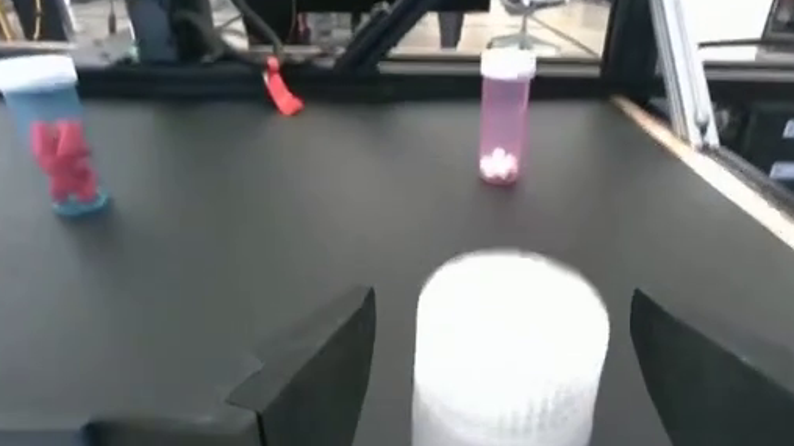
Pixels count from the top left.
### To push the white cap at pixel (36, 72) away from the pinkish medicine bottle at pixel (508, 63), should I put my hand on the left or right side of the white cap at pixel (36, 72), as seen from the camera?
right

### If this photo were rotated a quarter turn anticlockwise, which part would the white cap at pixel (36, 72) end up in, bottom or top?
bottom

